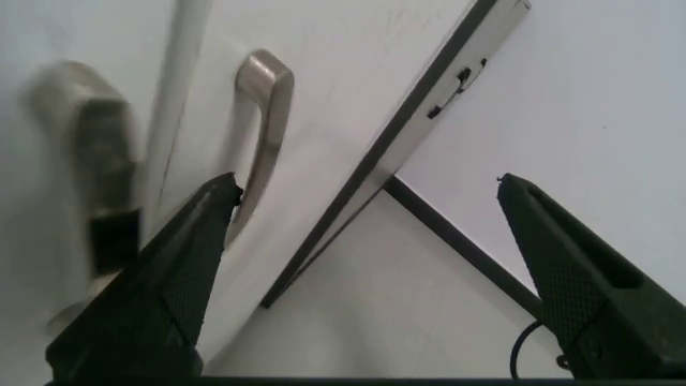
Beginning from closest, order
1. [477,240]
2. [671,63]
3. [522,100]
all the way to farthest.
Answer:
[671,63], [522,100], [477,240]

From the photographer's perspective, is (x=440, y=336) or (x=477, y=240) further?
(x=477, y=240)

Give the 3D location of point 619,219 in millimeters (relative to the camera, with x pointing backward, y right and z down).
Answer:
(-1283, 1057, 75)

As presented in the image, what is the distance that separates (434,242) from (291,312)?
2.746 feet

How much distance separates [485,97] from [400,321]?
919 mm

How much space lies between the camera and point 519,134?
1.35 metres

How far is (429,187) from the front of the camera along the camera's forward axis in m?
1.60

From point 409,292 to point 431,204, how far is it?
1.595ft

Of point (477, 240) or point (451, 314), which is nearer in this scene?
point (451, 314)

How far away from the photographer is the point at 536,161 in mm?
1354

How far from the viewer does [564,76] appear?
1222 millimetres

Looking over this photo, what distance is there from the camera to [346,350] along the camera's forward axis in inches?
39.88

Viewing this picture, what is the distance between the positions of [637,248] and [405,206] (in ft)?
2.95

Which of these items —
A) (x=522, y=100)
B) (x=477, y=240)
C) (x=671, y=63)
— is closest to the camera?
(x=671, y=63)

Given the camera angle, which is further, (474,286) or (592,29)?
(474,286)

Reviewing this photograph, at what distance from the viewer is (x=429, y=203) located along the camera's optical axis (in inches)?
64.16

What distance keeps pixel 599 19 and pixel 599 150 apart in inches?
17.45

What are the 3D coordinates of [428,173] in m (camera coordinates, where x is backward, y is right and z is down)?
(-1.574, 0.406, -0.118)

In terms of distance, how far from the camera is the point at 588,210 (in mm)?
1325

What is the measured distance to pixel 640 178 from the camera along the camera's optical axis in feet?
3.84

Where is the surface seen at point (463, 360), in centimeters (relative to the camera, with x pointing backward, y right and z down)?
(-119.9, 43.6, 56.3)

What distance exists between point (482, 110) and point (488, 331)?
87.8 cm

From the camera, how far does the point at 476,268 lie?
161.4 cm
